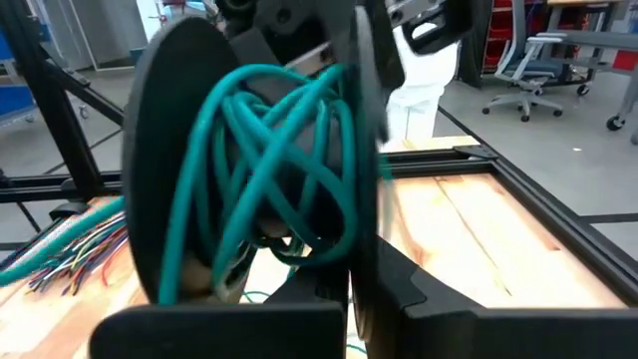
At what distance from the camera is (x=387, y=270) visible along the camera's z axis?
0.233ft

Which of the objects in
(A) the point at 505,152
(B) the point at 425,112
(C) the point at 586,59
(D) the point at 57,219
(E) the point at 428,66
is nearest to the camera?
(D) the point at 57,219

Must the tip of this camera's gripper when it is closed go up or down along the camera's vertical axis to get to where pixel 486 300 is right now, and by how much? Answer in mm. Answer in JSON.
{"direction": "down", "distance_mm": 105}

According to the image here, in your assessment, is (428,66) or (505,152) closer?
(428,66)

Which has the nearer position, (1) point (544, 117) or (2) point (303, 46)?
(2) point (303, 46)

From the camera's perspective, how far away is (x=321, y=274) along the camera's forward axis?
2.69 inches

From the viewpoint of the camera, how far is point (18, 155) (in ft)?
9.064

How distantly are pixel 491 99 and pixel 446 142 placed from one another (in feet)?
11.410

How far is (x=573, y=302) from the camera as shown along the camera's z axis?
1.054ft

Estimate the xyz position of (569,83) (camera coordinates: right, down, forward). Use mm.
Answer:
(2667, -1049, 3414)

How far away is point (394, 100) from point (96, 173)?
153.0 centimetres

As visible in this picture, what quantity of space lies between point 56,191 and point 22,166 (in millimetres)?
2708

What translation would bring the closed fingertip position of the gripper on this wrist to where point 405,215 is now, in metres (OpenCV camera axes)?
(0.114, 0.032, 0.365)

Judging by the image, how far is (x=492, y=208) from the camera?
18.69 inches

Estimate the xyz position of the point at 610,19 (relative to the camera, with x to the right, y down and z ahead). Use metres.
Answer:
(2.512, -1.402, 2.772)

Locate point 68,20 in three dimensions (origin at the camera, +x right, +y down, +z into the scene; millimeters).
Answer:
(-3361, -2139, 4243)

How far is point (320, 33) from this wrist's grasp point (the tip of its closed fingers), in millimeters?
110

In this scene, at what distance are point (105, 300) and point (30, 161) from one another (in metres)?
3.106

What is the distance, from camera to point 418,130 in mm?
1912

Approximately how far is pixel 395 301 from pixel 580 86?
455.2 cm

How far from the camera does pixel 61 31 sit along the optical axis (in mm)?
4248

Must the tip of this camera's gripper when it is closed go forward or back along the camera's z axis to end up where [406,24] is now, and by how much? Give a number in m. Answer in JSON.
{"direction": "forward", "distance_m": 0.072}

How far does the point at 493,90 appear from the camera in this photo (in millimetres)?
3875

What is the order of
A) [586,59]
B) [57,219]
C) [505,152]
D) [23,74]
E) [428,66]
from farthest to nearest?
[586,59] > [505,152] > [428,66] > [57,219] > [23,74]

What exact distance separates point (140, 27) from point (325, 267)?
5658 mm

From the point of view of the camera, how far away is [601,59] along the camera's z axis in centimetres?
291.7

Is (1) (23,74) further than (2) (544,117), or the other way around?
(2) (544,117)
